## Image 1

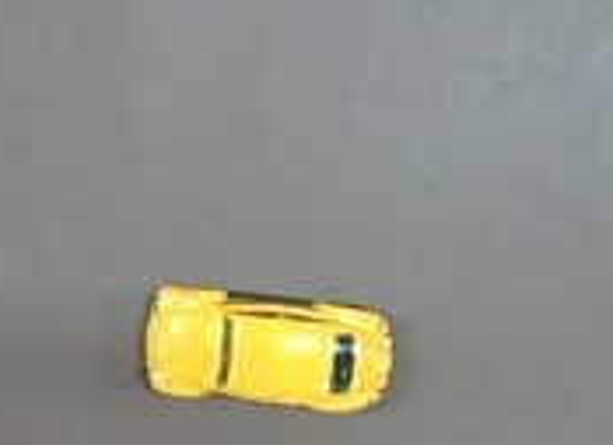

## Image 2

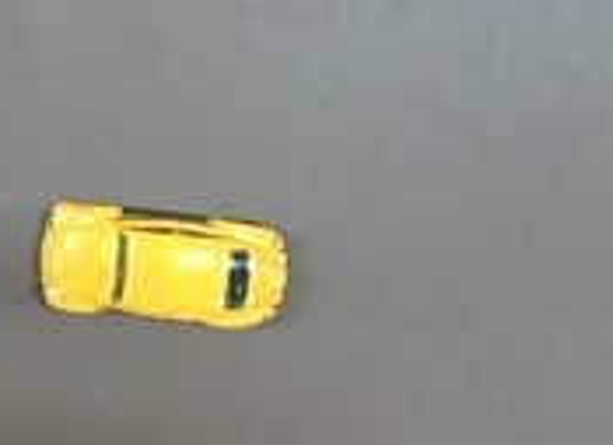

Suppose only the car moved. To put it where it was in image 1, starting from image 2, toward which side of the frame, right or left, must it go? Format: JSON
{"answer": "right"}
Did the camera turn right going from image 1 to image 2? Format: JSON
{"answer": "yes"}
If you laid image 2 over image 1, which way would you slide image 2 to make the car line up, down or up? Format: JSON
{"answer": "down"}
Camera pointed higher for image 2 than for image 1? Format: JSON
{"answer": "no"}
